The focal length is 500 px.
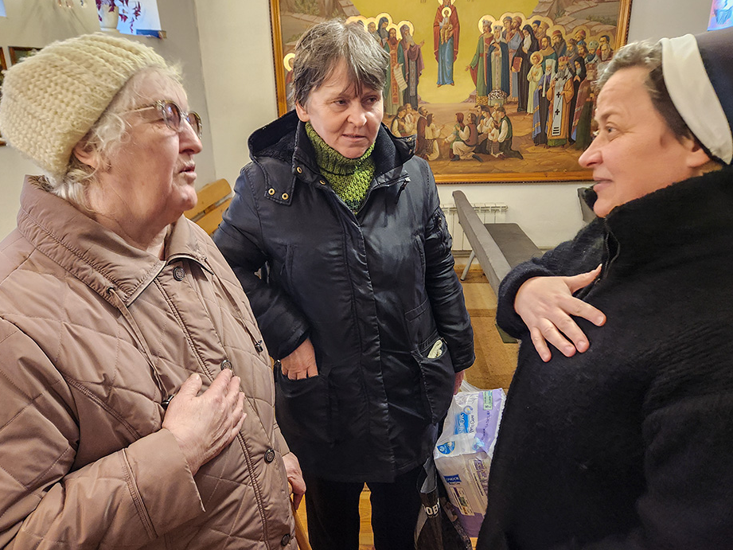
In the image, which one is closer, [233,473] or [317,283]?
[233,473]

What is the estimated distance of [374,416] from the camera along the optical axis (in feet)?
4.88

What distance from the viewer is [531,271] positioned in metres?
1.16

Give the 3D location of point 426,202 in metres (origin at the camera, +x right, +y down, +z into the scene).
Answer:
(0.18, -0.22, 1.56)

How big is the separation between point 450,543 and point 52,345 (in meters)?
1.35

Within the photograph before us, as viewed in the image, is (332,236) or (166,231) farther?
(332,236)

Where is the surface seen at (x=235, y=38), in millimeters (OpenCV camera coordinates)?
(-1243, -2236, 4709)

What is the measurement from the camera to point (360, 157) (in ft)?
4.72

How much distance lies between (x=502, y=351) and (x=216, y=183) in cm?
309

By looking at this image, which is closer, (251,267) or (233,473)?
(233,473)

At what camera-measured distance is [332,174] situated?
1.44m

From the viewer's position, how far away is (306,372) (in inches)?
58.2

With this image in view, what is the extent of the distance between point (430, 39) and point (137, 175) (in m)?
4.29

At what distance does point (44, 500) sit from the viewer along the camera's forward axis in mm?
778

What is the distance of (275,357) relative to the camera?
1471 millimetres

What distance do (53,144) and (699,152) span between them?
3.50 ft

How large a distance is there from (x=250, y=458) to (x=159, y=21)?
4.10 metres

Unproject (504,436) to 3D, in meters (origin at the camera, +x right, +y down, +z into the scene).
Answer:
(0.29, 0.34, 1.05)

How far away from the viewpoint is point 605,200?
88 centimetres

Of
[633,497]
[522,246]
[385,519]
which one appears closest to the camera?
[633,497]

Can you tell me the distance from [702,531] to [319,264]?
1.00 metres

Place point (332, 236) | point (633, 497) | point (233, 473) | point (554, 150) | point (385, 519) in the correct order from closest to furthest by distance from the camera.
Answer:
1. point (633, 497)
2. point (233, 473)
3. point (332, 236)
4. point (385, 519)
5. point (554, 150)

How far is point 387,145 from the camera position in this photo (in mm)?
1492
